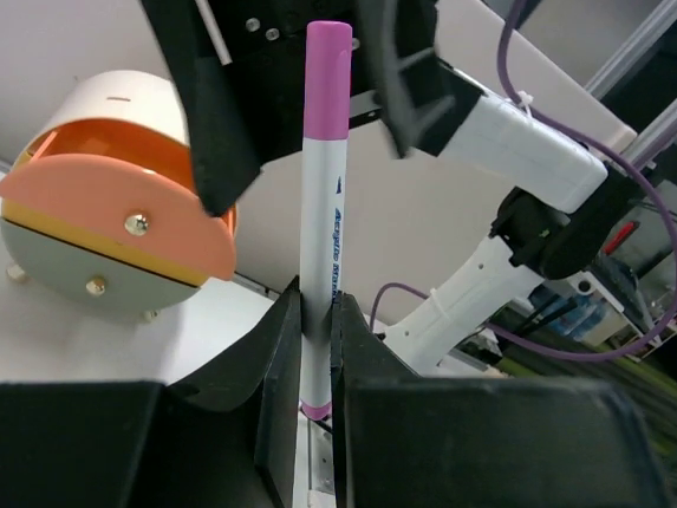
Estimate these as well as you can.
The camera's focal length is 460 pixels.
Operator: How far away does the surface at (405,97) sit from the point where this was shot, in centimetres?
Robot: 18.6 centimetres or so.
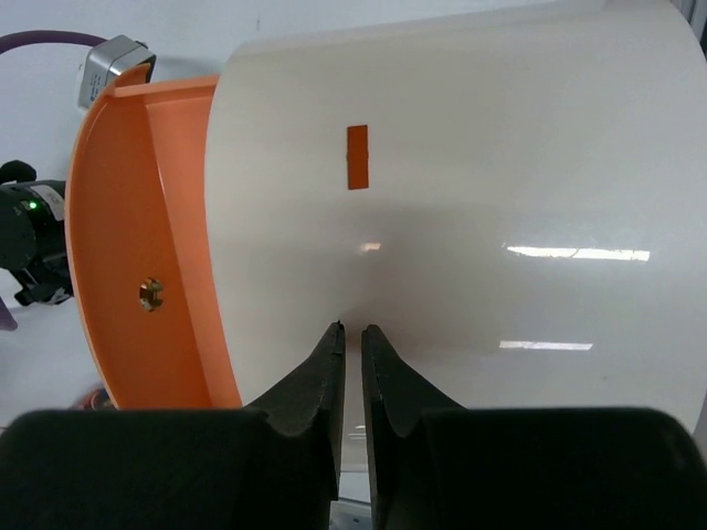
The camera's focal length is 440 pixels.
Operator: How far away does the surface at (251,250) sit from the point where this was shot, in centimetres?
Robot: 14.5 centimetres or so.
